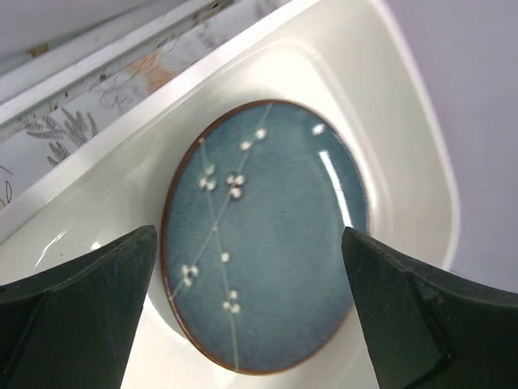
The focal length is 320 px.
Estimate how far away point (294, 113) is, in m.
0.261
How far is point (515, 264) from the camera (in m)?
0.358
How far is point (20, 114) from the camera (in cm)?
18.5
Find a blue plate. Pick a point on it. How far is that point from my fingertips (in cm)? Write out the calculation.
Where the fingertips would meet: pixel (249, 236), depth: about 14.9 cm
Blue plate: pixel (265, 194), depth: about 26.3 cm
Ahead = object depth - fingertip depth = 26.3 - 14.9 = 11.4 cm
Right of the fingertips: about 1.2 cm
Down from the fingertips: about -2.0 cm
Distance = sqrt(ahead^2 + right^2 + down^2) = sqrt(11.4^2 + 1.2^2 + (-2.0)^2) = 11.6 cm
